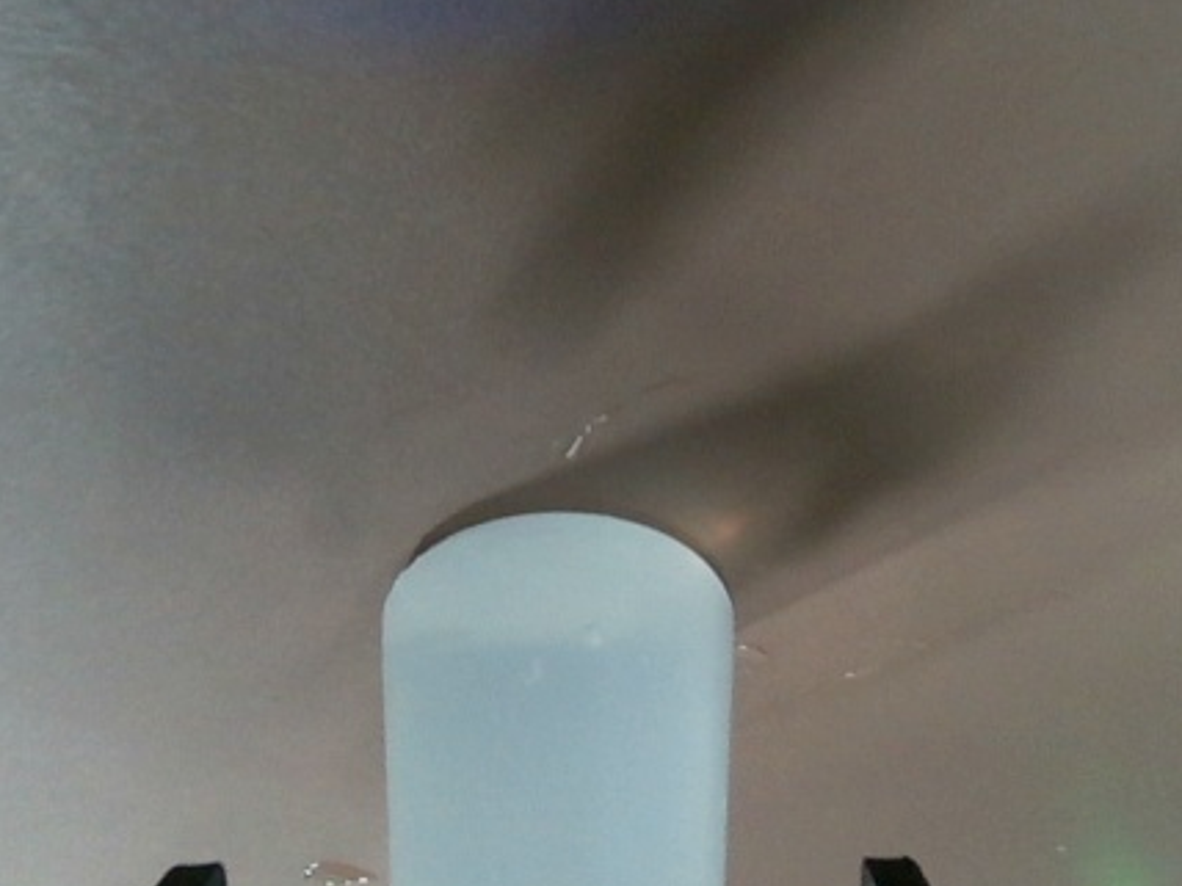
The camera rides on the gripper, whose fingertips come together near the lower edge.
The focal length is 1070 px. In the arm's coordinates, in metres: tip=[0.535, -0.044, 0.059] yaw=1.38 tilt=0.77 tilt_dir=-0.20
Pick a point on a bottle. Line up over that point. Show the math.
Bottle: at (559, 840)
Going straight down, the gripper lands at: (554, 702)
Offset right in the image ≈ 0.001 m
Offset up in the image ≈ -0.005 m
Image right, in the arm's axes = (cos(yaw), sin(yaw)) = (cos(1.38), sin(1.38)) = (0.190, 0.982)
Image up, in the arm's axes = (-sin(yaw), cos(yaw)) = (-0.982, 0.190)
Move = offset right * image right + offset up * image up = 0.001 * (0.190, 0.982) + (-0.005) * (-0.982, 0.190) = (0.005, 0.000) m
Target = tip + move = (0.535, -0.044) + (0.005, 0.000) = (0.540, -0.044) m
Length of the move = sqrt(0.005^2 + 0.000^2) = 0.005 m
Lined up before the move (within 0.02 m)? 0.005 < 0.02, so yes
